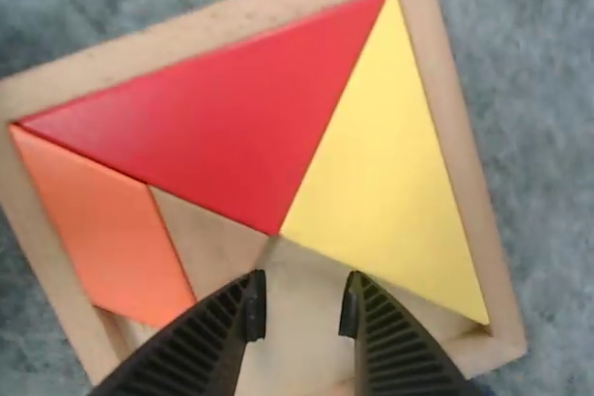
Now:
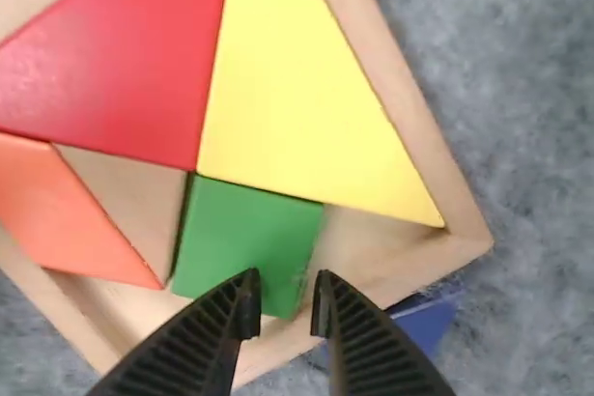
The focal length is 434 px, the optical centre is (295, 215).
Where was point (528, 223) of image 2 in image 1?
[552, 329]
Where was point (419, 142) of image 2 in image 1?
[477, 238]
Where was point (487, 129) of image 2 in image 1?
[529, 238]
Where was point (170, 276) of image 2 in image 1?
hidden
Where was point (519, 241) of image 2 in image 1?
[542, 345]
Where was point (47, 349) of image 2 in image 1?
[55, 390]
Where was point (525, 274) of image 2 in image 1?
[543, 377]
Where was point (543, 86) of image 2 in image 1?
[578, 209]
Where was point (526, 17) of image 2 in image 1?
[572, 150]
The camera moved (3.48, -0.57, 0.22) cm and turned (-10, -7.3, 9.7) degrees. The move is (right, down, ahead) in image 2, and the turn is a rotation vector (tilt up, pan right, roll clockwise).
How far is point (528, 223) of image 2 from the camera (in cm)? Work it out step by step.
Same point in image 1: (552, 329)
Lens distortion: small
Corrected for the turn = (552, 329) rotated by (10, 7.3, -9.7) degrees = (637, 205)
Parallax in x = 637 - 528 = 109 px
Pixels from centre = 637 - 295 = 342 px
Depth = (focal length · move right - pixels from centre · move ahead) / parallax = (434 · 3.48 - 342 · 0.22) / 109 = (1510.32 - 75.24) / 109 = 1435.08 / 109 = 13.2 cm
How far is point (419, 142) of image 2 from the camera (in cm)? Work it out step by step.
Same point in image 1: (477, 238)
Lens distortion: small
Corrected for the turn = (477, 238) rotated by (10, 7.3, -9.7) degrees = (544, 123)
Parallax in x = 544 - 419 = 125 px
Pixels from centre = 544 - 295 = 249 px
Depth = (focal length · move right - pixels from centre · move ahead) / parallax = (434 · 3.48 - 249 · 0.22) / 125 = (1510.32 - 54.78) / 125 = 1455.54 / 125 = 11.6 cm
